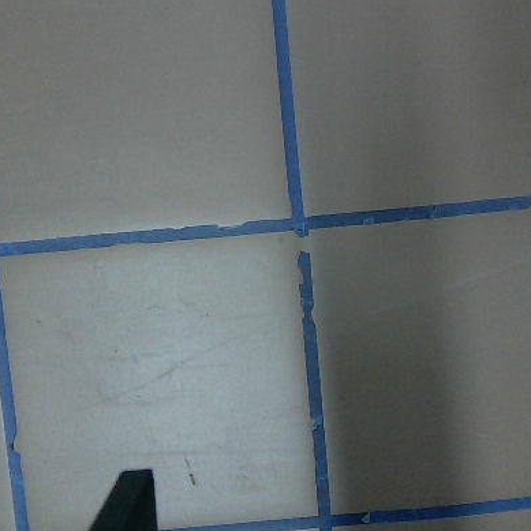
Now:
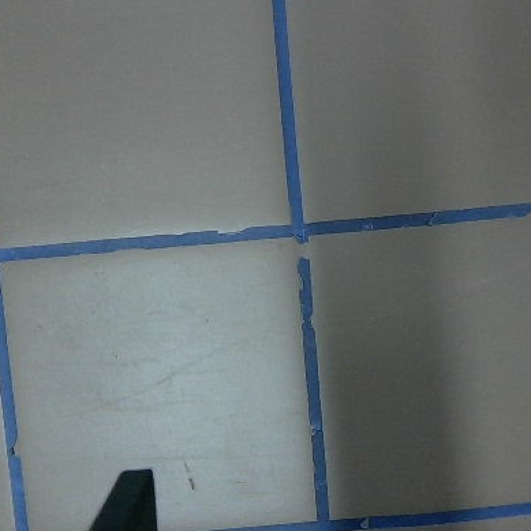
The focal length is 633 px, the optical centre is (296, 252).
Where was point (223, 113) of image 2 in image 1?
[222, 106]
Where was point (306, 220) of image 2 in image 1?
[306, 213]
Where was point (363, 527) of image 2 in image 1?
[365, 522]
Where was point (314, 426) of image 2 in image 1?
[315, 421]
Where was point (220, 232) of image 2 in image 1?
[219, 226]
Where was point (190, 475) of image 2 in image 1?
[190, 470]
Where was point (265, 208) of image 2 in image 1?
[265, 201]
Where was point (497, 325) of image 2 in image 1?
[499, 319]
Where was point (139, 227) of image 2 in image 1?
[139, 221]
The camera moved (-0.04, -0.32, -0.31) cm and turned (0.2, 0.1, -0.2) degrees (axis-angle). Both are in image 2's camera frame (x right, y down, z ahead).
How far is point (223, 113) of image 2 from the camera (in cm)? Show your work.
Match in image 1: (222, 106)
Lens distortion: small
Without the rotation = (222, 106) rotated by (-0.2, -0.1, 0.2) degrees = (221, 108)
Disparity in y = 108 - 113 = -5 px, too small to triangulate
Depth by eye ~ 48.7 cm
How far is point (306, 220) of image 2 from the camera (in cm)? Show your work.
Match in image 1: (306, 213)
Lens distortion: small
Without the rotation = (306, 213) rotated by (-0.2, -0.1, 0.2) degrees = (305, 215)
Disparity in y = 215 - 220 = -5 px, too small to triangulate
Depth by eye ~ 49.4 cm
